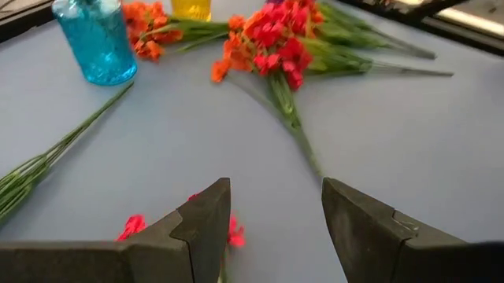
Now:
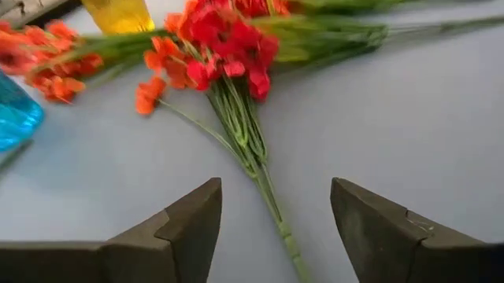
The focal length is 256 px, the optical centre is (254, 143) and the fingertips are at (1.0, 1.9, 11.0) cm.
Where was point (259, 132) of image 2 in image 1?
[296, 109]
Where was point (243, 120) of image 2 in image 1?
[290, 98]
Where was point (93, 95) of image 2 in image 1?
[171, 60]
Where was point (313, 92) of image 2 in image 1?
[326, 91]
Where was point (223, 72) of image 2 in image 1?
[279, 67]
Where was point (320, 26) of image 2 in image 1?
[335, 51]
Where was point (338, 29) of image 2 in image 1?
[345, 56]
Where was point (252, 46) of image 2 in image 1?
[298, 55]
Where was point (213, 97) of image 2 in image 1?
[270, 81]
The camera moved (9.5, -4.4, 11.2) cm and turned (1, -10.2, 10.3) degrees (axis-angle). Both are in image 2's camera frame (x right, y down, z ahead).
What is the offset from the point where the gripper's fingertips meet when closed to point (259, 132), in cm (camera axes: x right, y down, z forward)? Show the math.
In image 1: (296, 109)
Lens distortion: small
Without the rotation = (296, 109) rotated by (-1, 10.2, -10.3) degrees = (338, 101)
Disparity in x = 338 - 259 = 79 px
Pixels from centre = 338 - 254 = 84 px
Depth = (focal length * move right - pixels from centre * move ahead) / disparity = (256 * 9.5 - 84 * 11.2) / 79 = (2432 - 940.8) / 79 = 1491.2 / 79 = 18.9 cm
Right of the camera = (x - centre x) * depth / focal length = (259 - 254) * 18.9 / 256 = 0.4 cm
Down from the camera = (y - centre y) * depth / focal length = (132 - 143) * 18.9 / 256 = -0.8 cm
From the fingertips = (right, down, depth) - fingertips = (0.4, -0.8, 18.9) - (1.0, 1.9, 11.0) = (-0.6, -2.7, 7.9) cm
Would closing now pinch that exact spot? no
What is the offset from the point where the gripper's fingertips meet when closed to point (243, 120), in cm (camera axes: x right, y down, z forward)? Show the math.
In image 1: (290, 98)
Lens distortion: small
Without the rotation = (290, 98) rotated by (-1, 10.2, -10.3) degrees = (329, 91)
Disparity in x = 329 - 243 = 86 px
Pixels from centre = 329 - 254 = 75 px
Depth = (focal length * move right - pixels from centre * move ahead) / disparity = (256 * 9.5 - 75 * 11.2) / 86 = (2432 - 840) / 86 = 1592 / 86 = 18.5 cm
Right of the camera = (x - centre x) * depth / focal length = (243 - 254) * 18.5 / 256 = -0.8 cm
Down from the camera = (y - centre y) * depth / focal length = (120 - 143) * 18.5 / 256 = -1.7 cm
From the fingertips = (right, down, depth) - fingertips = (-0.8, -1.7, 18.5) - (1.0, 1.9, 11.0) = (-1.8, -3.6, 7.5) cm
Would closing now pinch that exact spot? no
